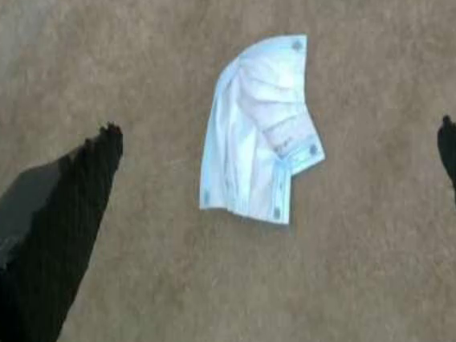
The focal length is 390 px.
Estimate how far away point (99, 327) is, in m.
0.332
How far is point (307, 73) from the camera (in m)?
0.335
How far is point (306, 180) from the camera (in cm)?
31.9
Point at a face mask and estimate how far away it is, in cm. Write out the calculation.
Pixel: (262, 139)
Edges: (211, 116), (316, 133)
Span in pixels = sqrt((316 - 211)**2 + (133 - 116)**2) = 106 px
Real span ~ 9.1 cm
Depth = focal length * real span / span in pixels = 390 * 9.1 / 106 = 33.5 cm
